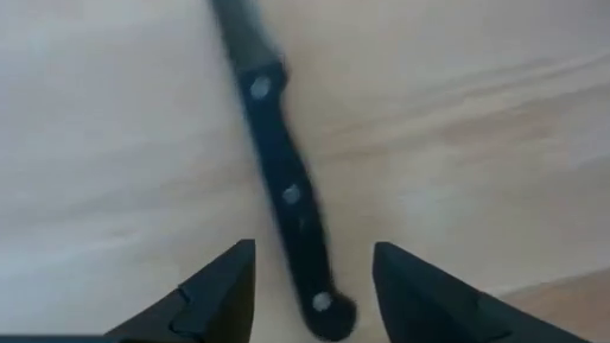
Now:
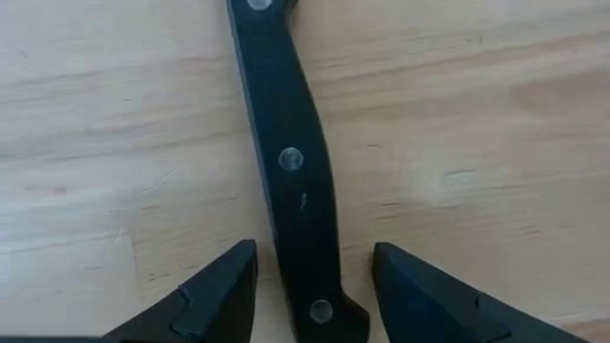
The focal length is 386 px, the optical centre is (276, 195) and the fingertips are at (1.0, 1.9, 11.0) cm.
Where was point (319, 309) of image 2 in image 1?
[320, 299]
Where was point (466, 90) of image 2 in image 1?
[408, 135]
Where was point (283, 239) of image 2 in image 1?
[290, 251]
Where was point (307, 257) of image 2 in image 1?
[308, 264]
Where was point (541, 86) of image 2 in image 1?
[457, 127]
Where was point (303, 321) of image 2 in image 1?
[309, 308]
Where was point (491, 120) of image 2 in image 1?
[427, 153]
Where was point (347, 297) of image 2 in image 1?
[337, 290]
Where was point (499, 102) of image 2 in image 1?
[430, 141]
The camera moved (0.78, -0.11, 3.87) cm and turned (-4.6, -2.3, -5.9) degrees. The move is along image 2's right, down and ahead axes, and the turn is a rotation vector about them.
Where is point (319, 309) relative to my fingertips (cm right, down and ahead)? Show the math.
Same point in image 1: (320, 299)
Lens distortion: small
With the camera's turn undone = (320, 299) rotated by (4.6, 2.3, 5.9) degrees = (326, 272)
Disparity in y = 272 - 309 = -37 px
Pixels from centre = 272 - 195 = 77 px
Depth = (focal length × move down - pixels from centre × move ahead) / disparity = (386 × (-0.11) - 77 × 3.87) / (-37) = (-42.46 - 297.99) / (-37) = -340.45 / (-37) = 9.2 cm
Right of the camera = (x - centre x) × depth / focal length = (319 - 276) × 9.2 / 386 = 1.0 cm
Down from the camera = (y - centre y) × depth / focal length = (309 - 195) × 9.2 / 386 = 2.7 cm
From the fingertips = (right, down, depth) - fingertips = (1.0, 2.7, 9.2) - (1.0, 1.9, 11.0) = (0.0, 0.8, -1.8) cm
If I closed now, would that point be between the fingertips? yes
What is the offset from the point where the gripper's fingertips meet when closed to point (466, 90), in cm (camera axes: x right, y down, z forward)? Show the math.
Same point in image 1: (408, 135)
Lens distortion: small
With the camera's turn undone = (408, 135) rotated by (4.6, 2.3, 5.9) degrees = (435, 117)
Disparity in x = 435 - 466 = -31 px
Pixels from centre = 435 - 276 = 159 px
Depth = (focal length × move right - pixels from centre × move ahead) / disparity = (386 × 0.78 - 159 × 3.87) / (-31) = (301.08 - 615.33) / (-31) = -314.25 / (-31) = 10.1 cm
Right of the camera = (x - centre x) × depth / focal length = (466 - 276) × 10.1 / 386 = 5.0 cm
Down from the camera = (y - centre y) × depth / focal length = (90 - 195) × 10.1 / 386 = -2.7 cm
From the fingertips = (right, down, depth) - fingertips = (5.0, -2.7, 10.1) - (1.0, 1.9, 11.0) = (4.0, -4.6, -0.9) cm
If I closed now, would that point be between the fingertips? no
